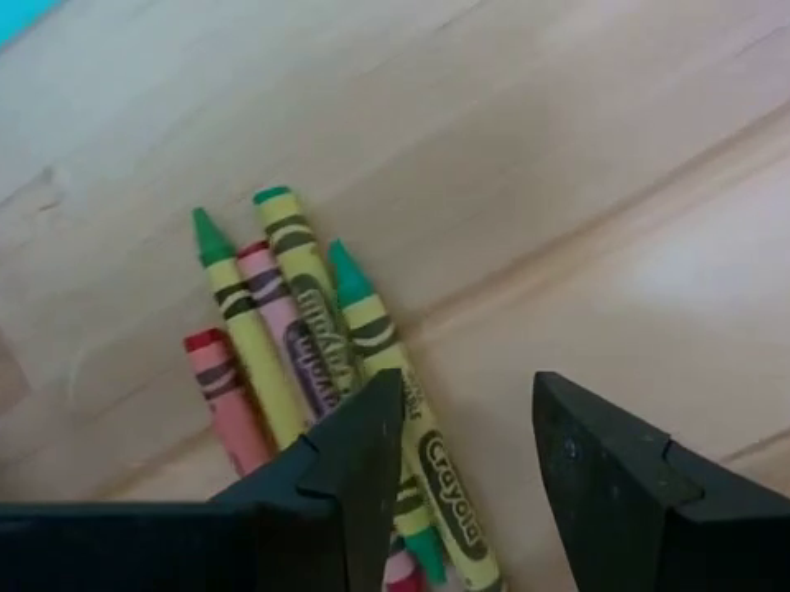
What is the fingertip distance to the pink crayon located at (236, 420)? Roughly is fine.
5 cm
